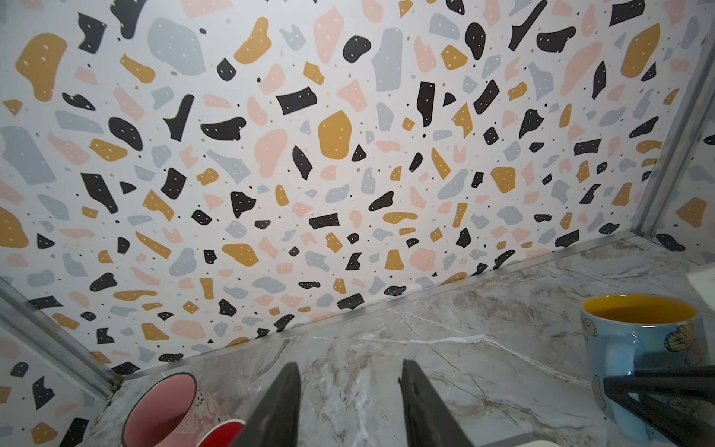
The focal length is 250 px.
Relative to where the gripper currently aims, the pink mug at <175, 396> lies ten inches left and ten inches down.
